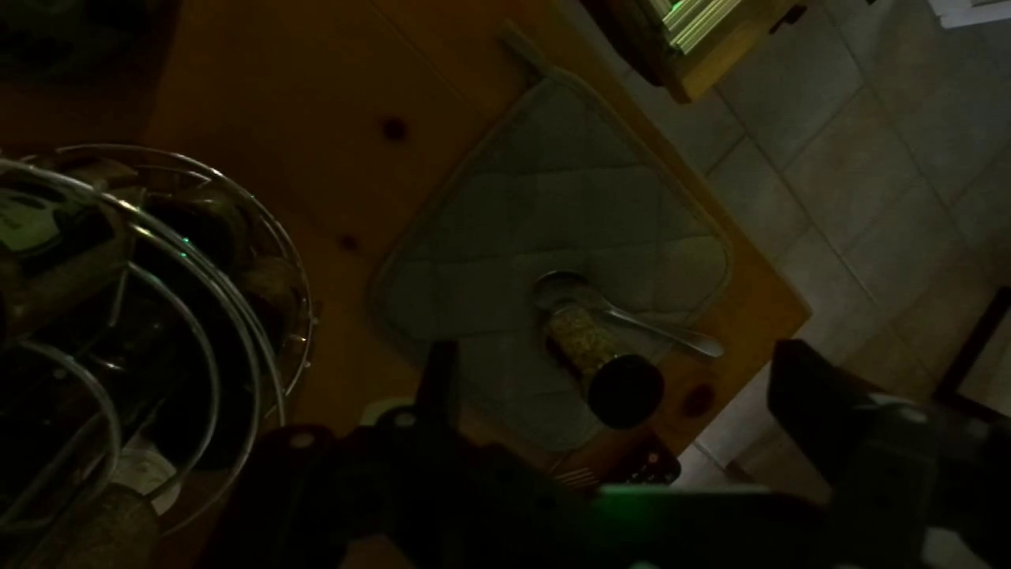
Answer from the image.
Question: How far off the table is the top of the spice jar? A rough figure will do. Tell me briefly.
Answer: It reaches 9 centimeters.

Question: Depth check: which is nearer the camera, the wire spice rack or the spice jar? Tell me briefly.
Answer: The wire spice rack, I think.

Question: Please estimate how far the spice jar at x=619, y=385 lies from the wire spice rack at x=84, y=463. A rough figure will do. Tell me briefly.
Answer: Looks like 25 centimeters.

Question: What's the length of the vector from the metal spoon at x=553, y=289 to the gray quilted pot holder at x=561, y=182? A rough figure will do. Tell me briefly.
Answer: approx 7 centimeters

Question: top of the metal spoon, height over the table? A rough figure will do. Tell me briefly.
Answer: Its top is 2 centimeters up.

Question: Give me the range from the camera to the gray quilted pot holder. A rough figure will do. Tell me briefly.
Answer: 38 centimeters, roughly.

